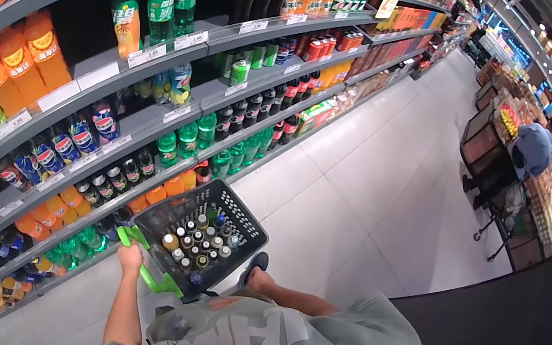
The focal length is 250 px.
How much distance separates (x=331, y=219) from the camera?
178.7 centimetres

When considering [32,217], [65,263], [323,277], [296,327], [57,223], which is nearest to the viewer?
[296,327]

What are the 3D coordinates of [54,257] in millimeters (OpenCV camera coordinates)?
(-1079, 439, 846)

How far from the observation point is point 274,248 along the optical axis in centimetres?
155.2

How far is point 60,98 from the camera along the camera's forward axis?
38.8 cm

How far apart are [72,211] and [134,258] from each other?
509mm

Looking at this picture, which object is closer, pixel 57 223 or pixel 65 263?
pixel 57 223

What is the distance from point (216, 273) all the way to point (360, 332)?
1177mm

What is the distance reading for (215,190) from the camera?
1188 mm

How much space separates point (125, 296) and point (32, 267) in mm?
941

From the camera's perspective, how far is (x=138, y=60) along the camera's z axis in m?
0.48

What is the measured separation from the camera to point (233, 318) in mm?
325

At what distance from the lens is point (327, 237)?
1726mm

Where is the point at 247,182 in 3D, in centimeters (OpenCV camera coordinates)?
(-20.0, 7.3, 178.3)

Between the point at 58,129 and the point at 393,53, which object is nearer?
the point at 58,129

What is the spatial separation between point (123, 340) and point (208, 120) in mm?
864

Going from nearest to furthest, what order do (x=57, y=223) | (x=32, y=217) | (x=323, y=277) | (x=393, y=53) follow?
1. (x=32, y=217)
2. (x=57, y=223)
3. (x=323, y=277)
4. (x=393, y=53)

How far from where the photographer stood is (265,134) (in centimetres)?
147.9

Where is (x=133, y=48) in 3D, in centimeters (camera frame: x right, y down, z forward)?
(-31.4, -29.3, 46.6)

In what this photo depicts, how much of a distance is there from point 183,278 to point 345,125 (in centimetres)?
189.3

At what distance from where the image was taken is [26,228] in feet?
1.95

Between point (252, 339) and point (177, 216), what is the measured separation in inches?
39.33

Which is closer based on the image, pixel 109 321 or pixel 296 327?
pixel 296 327
